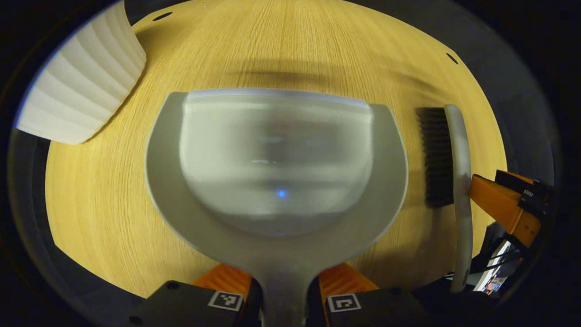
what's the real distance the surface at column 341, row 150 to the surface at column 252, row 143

7.6 cm

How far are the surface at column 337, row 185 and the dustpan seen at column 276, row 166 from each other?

5.4 cm

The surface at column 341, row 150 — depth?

15.4 cm

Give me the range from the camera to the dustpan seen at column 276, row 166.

14.7 cm

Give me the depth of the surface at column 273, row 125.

15.0 cm

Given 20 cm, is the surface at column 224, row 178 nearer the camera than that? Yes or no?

yes

